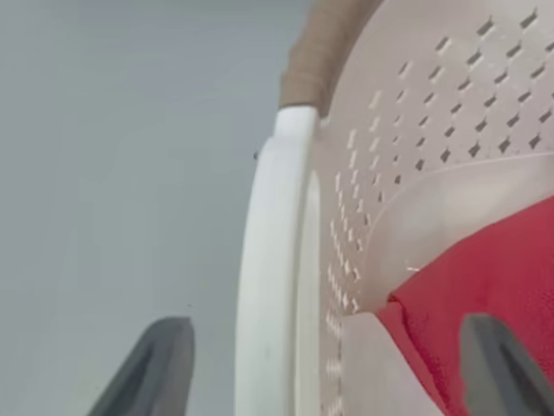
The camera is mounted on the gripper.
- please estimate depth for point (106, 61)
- 31.7 centimeters, roughly.
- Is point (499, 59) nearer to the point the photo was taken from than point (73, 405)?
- yes
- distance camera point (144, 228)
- About 29.9 centimeters from the camera.
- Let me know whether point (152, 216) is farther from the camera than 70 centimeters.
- no
